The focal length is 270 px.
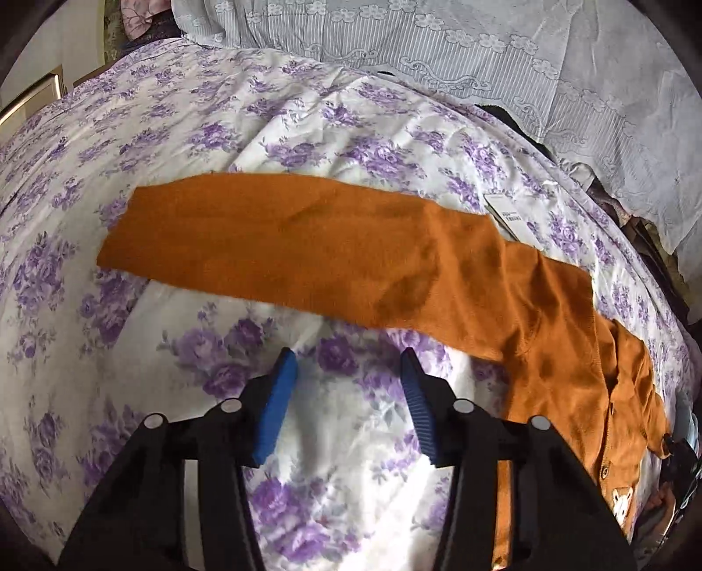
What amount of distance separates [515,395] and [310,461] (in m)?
0.122

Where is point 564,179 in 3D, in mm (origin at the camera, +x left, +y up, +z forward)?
(-349, 175, 304)

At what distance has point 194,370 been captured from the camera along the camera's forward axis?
100 millimetres

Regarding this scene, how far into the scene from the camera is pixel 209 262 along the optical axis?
12.7 centimetres

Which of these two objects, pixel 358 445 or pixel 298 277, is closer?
pixel 358 445

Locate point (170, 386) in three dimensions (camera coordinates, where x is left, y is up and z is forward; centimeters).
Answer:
(7.6, -4.2, 9.2)

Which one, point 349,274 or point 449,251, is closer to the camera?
point 349,274

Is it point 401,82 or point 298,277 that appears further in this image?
point 401,82

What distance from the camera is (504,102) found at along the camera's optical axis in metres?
0.356

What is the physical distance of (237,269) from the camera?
0.423ft

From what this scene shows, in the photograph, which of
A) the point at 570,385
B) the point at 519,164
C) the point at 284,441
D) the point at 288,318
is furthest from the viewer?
the point at 519,164

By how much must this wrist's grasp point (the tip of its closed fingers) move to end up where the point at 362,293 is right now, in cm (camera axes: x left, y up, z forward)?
(-0.7, 3.2, 0.5)

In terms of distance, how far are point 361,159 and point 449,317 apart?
0.146 meters

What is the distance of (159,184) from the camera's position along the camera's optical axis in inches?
5.98

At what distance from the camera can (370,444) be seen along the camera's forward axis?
0.102 m

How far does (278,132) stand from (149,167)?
0.384ft

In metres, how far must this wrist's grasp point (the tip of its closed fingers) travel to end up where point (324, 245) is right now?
0.061

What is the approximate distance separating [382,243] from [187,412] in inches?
5.25

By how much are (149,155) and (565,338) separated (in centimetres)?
38.7

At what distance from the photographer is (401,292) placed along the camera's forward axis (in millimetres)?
141

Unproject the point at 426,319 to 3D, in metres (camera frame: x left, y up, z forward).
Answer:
(-0.041, -0.017, 0.136)

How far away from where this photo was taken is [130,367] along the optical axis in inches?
3.50

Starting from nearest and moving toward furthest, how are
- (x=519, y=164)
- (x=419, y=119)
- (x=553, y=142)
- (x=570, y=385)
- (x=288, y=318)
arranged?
(x=288, y=318) < (x=570, y=385) < (x=419, y=119) < (x=519, y=164) < (x=553, y=142)

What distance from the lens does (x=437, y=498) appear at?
0.105m

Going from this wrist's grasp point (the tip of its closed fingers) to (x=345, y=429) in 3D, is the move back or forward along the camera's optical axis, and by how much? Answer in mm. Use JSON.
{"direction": "back", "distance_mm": 28}

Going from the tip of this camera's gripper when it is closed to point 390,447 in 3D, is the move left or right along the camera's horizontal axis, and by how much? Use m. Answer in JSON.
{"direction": "right", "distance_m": 0.019}

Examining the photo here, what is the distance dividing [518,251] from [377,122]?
19.5cm
